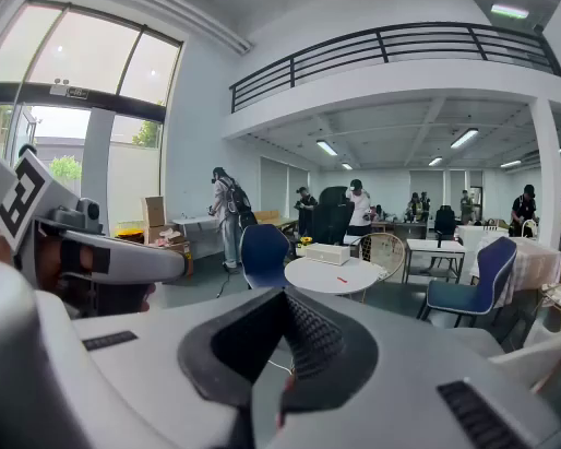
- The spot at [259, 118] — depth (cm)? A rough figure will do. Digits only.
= 246
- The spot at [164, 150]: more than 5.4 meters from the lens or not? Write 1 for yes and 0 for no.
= 0
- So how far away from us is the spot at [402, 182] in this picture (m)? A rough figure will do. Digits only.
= 4.50
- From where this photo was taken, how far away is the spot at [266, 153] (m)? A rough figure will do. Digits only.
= 4.21
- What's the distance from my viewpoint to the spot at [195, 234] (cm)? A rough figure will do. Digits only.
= 261
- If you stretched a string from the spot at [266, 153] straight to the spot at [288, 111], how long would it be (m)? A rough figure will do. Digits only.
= 2.14
